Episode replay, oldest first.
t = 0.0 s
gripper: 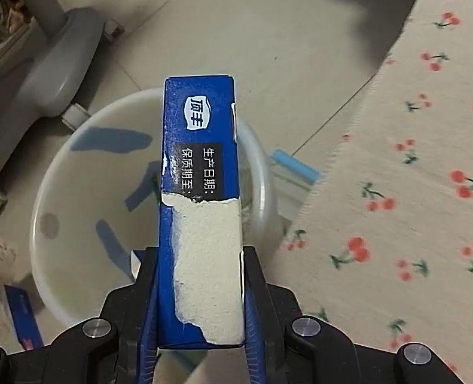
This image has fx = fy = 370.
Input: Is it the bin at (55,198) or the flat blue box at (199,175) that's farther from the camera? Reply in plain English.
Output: Between the bin at (55,198) and the flat blue box at (199,175), the more distant from the lens is the bin.
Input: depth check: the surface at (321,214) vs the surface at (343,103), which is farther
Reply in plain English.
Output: Of the surface at (321,214) and the surface at (343,103), the camera is farther from the surface at (343,103).
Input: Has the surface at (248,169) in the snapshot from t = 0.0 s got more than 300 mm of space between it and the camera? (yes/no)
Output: No
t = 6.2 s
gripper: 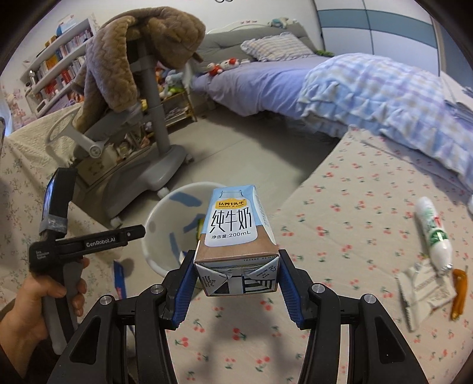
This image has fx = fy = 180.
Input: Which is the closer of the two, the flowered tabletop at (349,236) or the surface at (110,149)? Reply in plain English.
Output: In this photo, of the flowered tabletop at (349,236) and the surface at (110,149), the one closer to the camera is the flowered tabletop at (349,236).
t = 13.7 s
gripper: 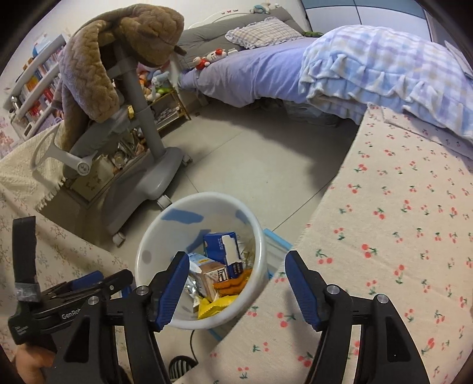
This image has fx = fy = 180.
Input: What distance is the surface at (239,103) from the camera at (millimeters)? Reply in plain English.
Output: The distance from the camera to the surface at (239,103) is 919 mm.
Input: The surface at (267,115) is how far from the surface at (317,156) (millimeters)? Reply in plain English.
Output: The 3D distance between the surface at (317,156) and the surface at (267,115) comes to 494 mm.
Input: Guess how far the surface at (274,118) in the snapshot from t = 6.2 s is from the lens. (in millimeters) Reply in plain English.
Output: The surface at (274,118) in the snapshot from t = 6.2 s has a depth from the camera of 1093 mm.
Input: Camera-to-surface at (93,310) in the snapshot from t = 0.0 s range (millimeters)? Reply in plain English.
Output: The camera is separated from the surface at (93,310) in the snapshot from t = 0.0 s by 248 mm.
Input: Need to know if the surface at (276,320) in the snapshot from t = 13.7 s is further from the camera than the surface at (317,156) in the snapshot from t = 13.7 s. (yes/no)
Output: No
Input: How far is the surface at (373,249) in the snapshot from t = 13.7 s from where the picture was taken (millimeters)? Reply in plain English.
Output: From the lens, the surface at (373,249) in the snapshot from t = 13.7 s is about 133 mm away.
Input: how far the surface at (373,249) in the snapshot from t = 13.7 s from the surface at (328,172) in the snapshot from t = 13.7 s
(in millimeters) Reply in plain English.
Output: Taking depth into account, the surface at (373,249) in the snapshot from t = 13.7 s and the surface at (328,172) in the snapshot from t = 13.7 s are 525 mm apart.
